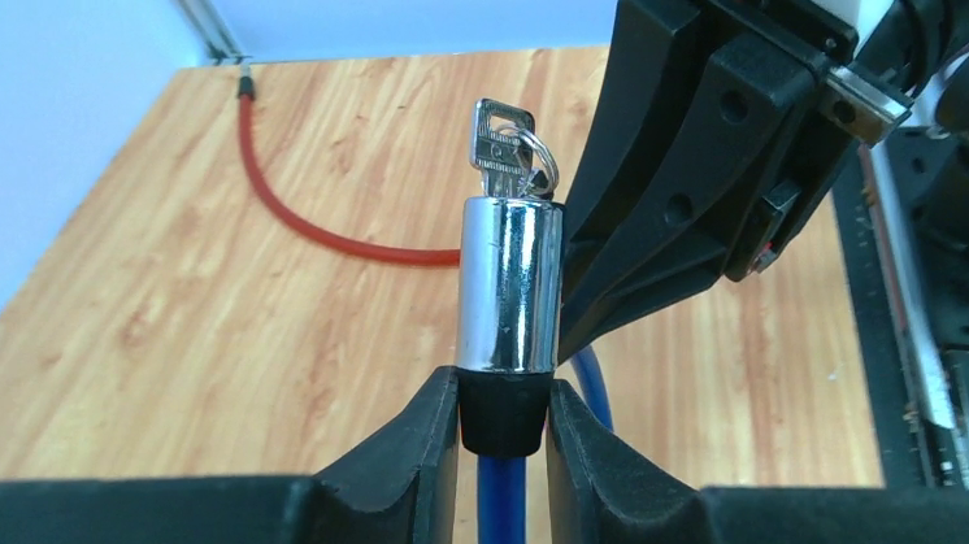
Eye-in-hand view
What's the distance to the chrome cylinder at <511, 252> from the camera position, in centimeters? It's roughly 12.1 centimeters from the lens.
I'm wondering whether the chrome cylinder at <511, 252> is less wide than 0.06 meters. Yep.
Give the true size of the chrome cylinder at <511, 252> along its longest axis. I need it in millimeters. About 38 millimeters, I think.
